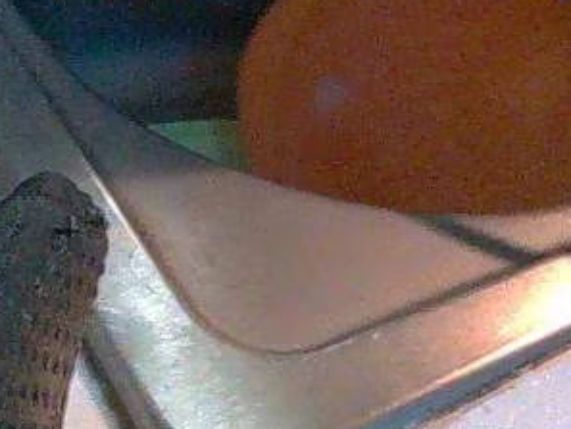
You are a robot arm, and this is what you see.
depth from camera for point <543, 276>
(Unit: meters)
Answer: From where the picture was taken, point <543, 276> is about 0.202 m away.
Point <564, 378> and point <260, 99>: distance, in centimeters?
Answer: The estimated distance from point <260, 99> to point <564, 378> is 19.5 cm.
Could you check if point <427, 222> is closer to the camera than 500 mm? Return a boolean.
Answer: True
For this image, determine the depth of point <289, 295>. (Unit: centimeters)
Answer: The z-distance from the camera to point <289, 295> is 18.0 cm.
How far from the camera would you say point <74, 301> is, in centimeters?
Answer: In camera coordinates, point <74, 301> has a depth of 8.9 cm.
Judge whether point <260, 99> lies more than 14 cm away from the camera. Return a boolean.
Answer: True
